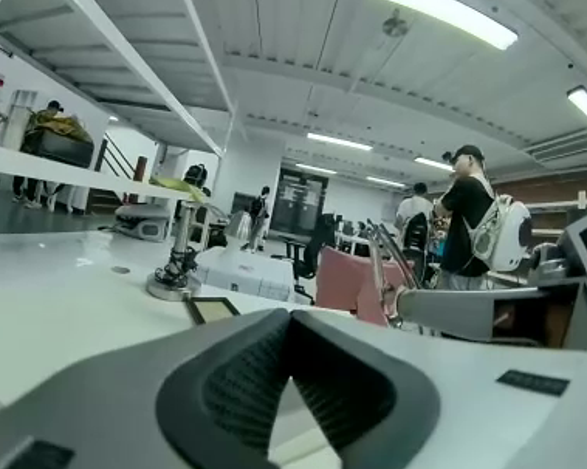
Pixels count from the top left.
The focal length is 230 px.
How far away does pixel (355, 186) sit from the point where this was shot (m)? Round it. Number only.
4.7

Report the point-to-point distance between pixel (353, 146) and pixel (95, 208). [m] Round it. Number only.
4.7

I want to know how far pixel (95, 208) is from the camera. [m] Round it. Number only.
3.2

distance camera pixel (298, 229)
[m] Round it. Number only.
4.8

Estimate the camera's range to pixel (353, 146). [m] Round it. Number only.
3.9

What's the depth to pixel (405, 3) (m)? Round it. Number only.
1.0

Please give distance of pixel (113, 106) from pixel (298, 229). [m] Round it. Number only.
4.1

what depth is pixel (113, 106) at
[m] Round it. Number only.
1.0

